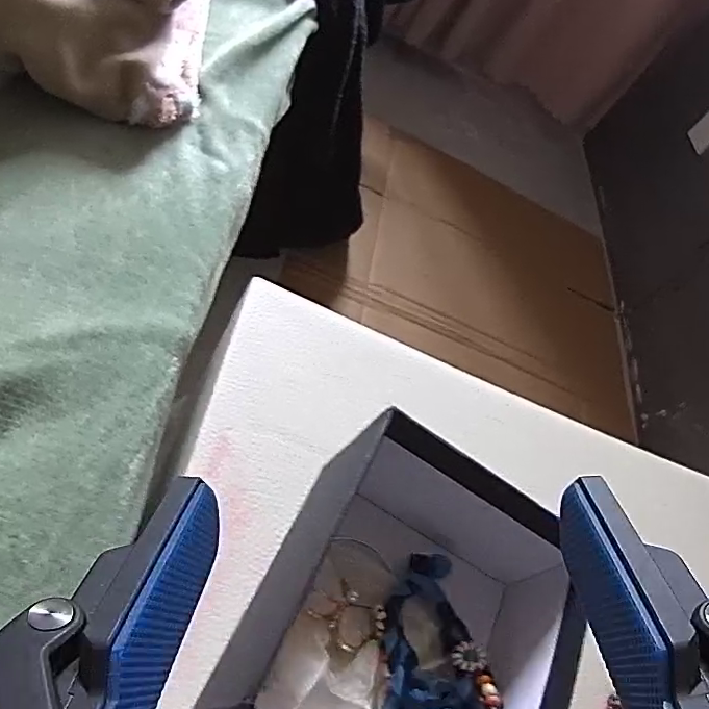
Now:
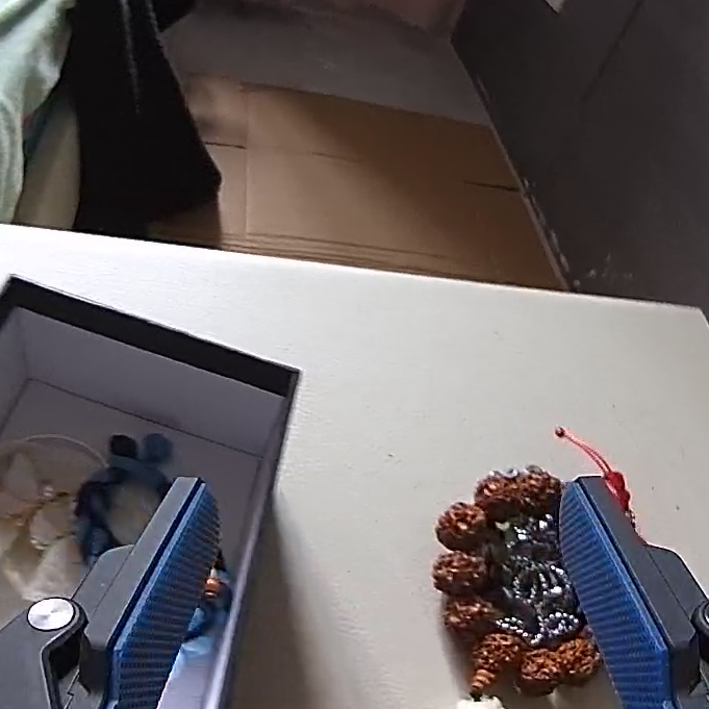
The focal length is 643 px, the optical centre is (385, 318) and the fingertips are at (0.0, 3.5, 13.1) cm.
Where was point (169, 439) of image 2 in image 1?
[449, 561]
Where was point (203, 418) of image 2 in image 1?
[471, 544]
